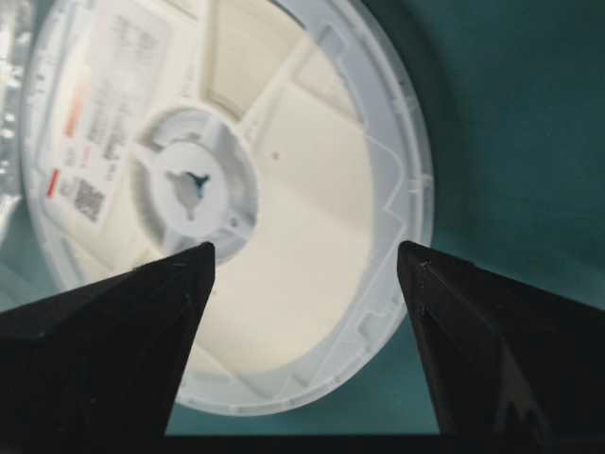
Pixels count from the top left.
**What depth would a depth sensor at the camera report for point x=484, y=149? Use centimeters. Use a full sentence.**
The distance from the camera to point x=484, y=149 is 17.3cm.

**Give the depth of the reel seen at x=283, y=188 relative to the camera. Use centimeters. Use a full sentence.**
The depth at the reel seen at x=283, y=188 is 20.4cm.

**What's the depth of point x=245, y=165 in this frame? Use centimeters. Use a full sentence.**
The range from the camera to point x=245, y=165 is 20.9cm.

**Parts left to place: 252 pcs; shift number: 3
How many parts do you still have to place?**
I still have 252 pcs left to place.

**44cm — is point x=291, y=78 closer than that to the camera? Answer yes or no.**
Yes.

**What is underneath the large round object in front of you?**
A dark green surface

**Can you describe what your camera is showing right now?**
A pale round reel with a printed label lies on a dark green surface, with two black gripper fingers in the foreground and some shiny clear material at the left edge.

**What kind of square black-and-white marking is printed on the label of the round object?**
A QR-style code

